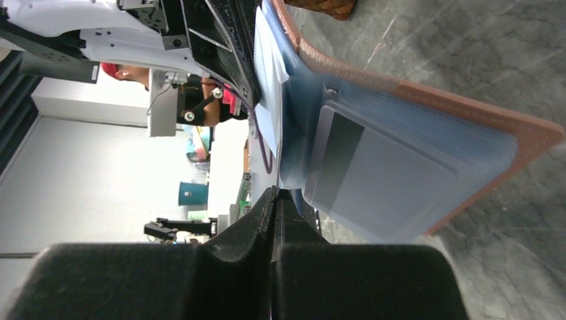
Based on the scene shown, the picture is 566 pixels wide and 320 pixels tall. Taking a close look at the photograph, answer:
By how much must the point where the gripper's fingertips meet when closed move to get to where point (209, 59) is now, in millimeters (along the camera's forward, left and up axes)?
(56, 50, 89)

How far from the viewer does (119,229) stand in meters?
2.72

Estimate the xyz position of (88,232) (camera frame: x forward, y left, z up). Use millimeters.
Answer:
(2650, 1847, -681)

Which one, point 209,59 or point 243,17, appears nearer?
point 243,17

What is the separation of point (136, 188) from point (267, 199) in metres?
3.26

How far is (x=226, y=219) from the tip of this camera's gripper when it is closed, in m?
1.05

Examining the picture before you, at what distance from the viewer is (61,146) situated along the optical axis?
3051mm

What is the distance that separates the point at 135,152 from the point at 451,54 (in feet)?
11.55

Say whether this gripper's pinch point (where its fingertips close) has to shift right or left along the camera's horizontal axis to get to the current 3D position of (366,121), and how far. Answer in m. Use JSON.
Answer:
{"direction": "right", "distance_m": 0.034}

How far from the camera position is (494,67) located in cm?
14.7

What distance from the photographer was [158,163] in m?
3.19

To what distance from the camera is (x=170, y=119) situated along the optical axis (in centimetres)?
114.9

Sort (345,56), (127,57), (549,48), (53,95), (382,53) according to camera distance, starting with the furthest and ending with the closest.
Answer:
(53,95) > (127,57) > (345,56) > (382,53) > (549,48)

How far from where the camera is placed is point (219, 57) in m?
0.20

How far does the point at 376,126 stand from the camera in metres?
0.10

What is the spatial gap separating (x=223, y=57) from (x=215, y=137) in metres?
3.20

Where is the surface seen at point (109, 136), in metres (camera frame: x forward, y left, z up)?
(3.229, 2.012, 0.251)

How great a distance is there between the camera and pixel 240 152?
10.621 ft

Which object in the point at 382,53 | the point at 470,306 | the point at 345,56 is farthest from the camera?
the point at 345,56

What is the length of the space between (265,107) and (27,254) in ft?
10.81

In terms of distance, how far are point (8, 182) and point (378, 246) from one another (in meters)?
3.82

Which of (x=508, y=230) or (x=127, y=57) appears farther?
(x=127, y=57)

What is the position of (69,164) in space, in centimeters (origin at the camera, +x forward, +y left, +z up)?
(295.8, 226.1, -5.8)

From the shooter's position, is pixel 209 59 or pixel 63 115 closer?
pixel 209 59

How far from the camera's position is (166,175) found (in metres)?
3.13

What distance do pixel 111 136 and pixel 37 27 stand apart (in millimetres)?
3326

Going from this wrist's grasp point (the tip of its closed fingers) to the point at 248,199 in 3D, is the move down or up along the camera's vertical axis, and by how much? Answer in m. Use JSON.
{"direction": "down", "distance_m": 0.125}
